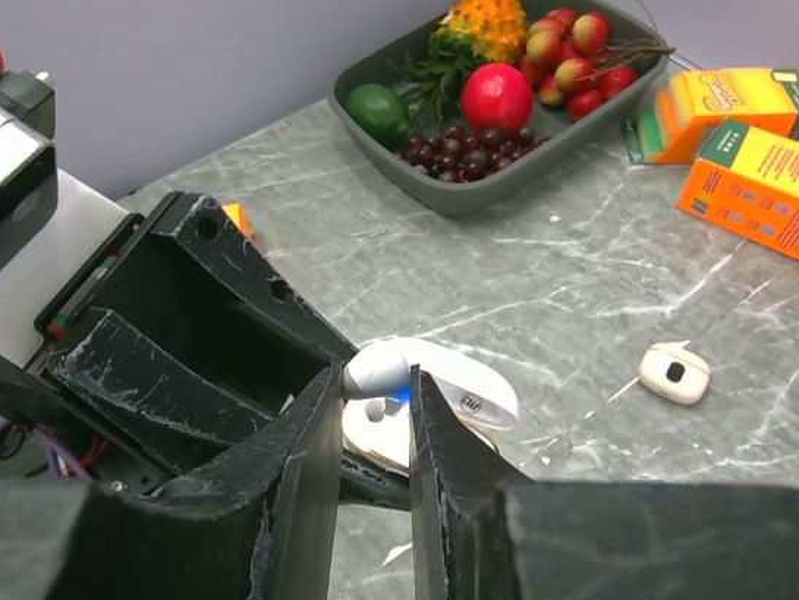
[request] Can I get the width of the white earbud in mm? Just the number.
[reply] 17
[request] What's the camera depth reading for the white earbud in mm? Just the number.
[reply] 143
